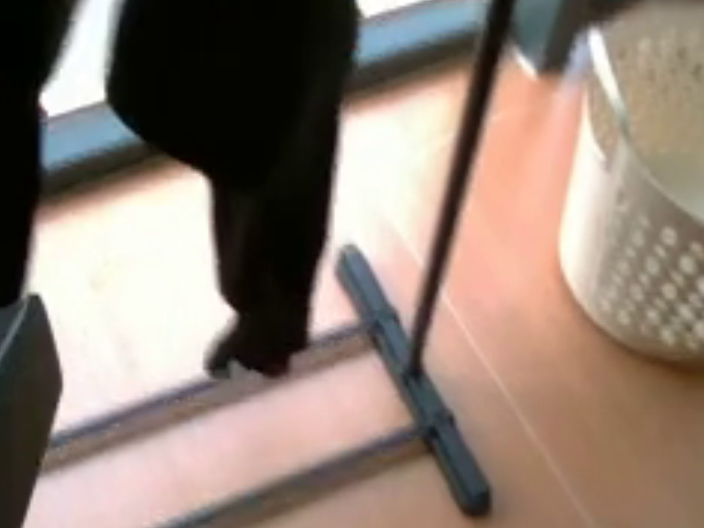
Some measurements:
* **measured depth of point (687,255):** 108.0 centimeters
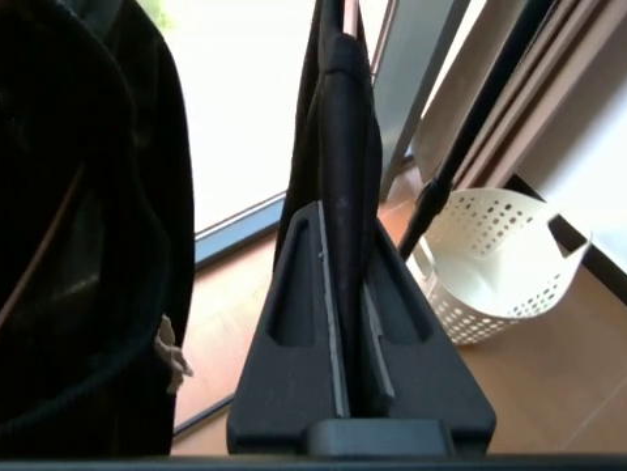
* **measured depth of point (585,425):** 115.5 centimeters
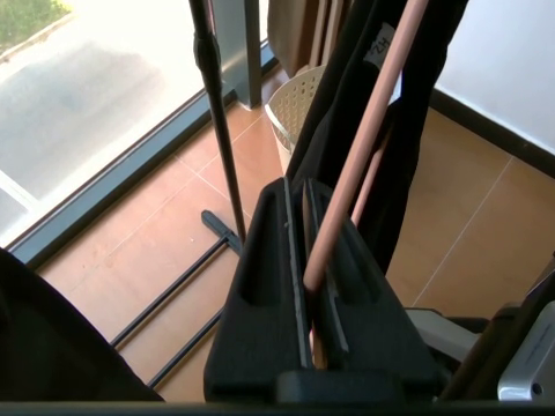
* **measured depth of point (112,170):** 127.6 centimeters
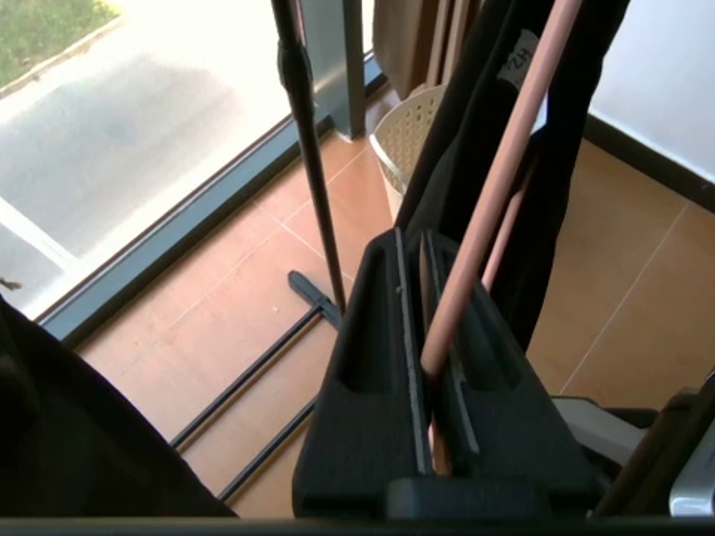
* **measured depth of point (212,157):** 137.2 centimeters
